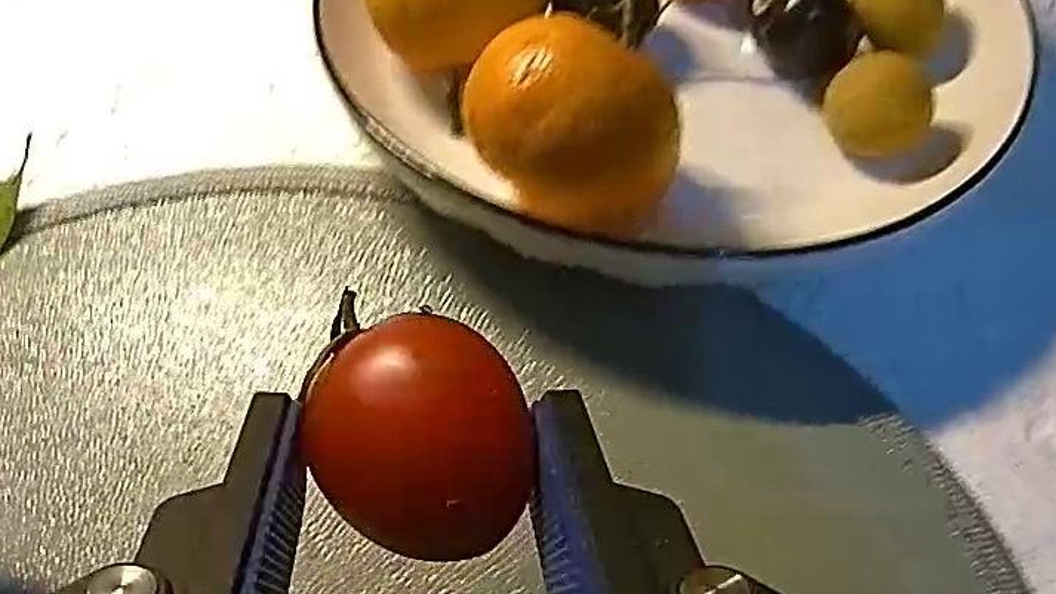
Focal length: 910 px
If this photo were mirrored left to right, would the part of the white plate near [766, 188] end up on the right half?
no
If the white plate near [766, 188] were pushed to the right in the image, would it end up nearer the photo's centre?
no
